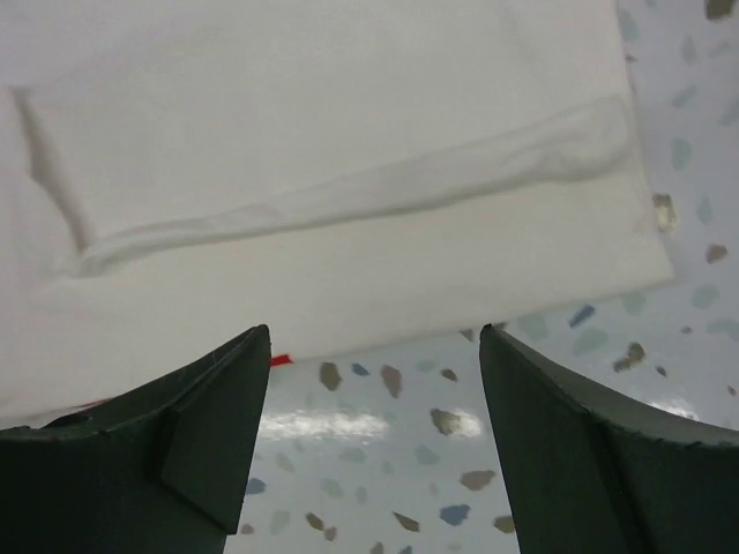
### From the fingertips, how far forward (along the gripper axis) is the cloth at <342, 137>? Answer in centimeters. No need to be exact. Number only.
17

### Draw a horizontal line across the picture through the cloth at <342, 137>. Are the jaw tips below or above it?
below

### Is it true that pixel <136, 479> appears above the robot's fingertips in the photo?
no

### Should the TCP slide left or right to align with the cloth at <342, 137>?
left

